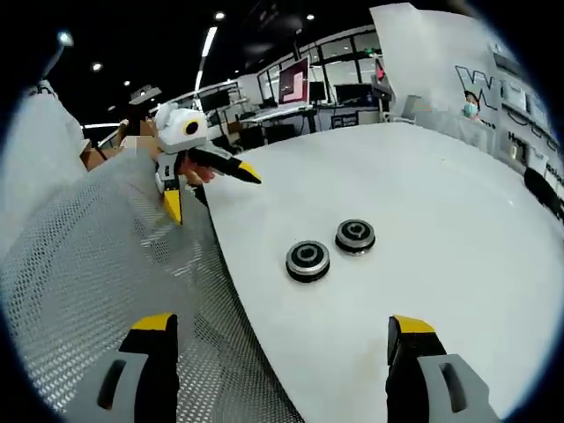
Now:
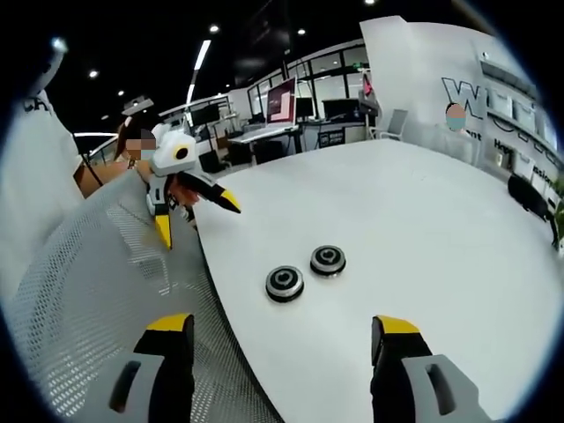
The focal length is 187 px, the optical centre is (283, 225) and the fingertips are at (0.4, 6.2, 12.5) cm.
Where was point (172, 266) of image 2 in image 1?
[181, 242]
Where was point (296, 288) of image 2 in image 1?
[322, 266]
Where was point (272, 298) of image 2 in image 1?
[293, 276]
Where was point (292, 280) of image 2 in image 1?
[316, 257]
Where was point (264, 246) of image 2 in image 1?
[284, 221]
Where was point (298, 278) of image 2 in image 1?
[323, 254]
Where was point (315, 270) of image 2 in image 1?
[341, 245]
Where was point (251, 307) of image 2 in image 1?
[269, 287]
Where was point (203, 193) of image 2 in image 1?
[218, 168]
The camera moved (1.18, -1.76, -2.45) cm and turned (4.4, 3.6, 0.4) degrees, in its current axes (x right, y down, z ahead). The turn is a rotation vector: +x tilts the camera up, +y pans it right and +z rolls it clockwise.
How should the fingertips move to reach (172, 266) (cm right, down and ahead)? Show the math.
Same point in image 1: (181, 242)
Lens distortion: too large to triangulate
Depth by eye: about 23.0 cm
Right of the camera: about -16.0 cm
Down from the camera: about 5.9 cm
From the fingertips = (right, down, depth) - fingertips = (-16.0, 5.9, 23.0) - (0.4, 6.2, 12.5) = (-16.4, -0.3, 10.5) cm
Between the fingers? no
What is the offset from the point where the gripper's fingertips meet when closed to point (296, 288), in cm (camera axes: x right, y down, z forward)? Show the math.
Same point in image 1: (322, 266)
Lens distortion: small
Without the rotation = (322, 266) rotated by (-4.4, -3.6, -0.4) degrees = (311, 281)
Parallax in x = 311 - 296 = 15 px
Pixels from centre = 311 - 283 = 28 px
Depth = (focal length * move right - pixels from centre * move ahead) / parallax = (187 * 1.18 - 28 * (-2.45)) / 15 = (220.66 - (-68.6)) / 15 = 289.26 / 15 = 19.3 cm
Right of the camera: about 1.4 cm
Down from the camera: about 6.8 cm
From the fingertips = (right, down, depth) - fingertips = (1.4, 6.8, 19.3) - (0.4, 6.2, 12.5) = (1.0, 0.6, 6.8) cm
Between the fingers? no
